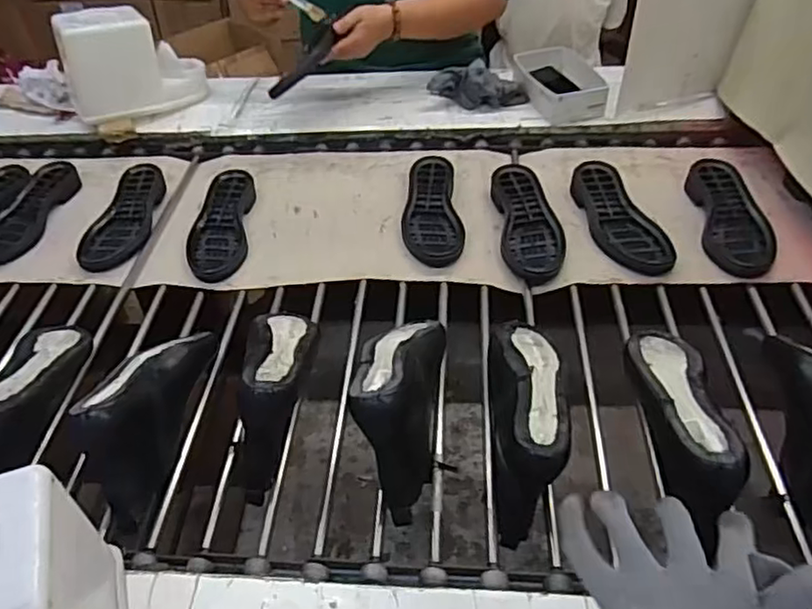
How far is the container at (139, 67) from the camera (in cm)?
120.7
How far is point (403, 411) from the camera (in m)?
0.648
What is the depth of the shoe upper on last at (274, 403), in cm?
72.3
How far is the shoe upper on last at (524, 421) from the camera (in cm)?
70.9
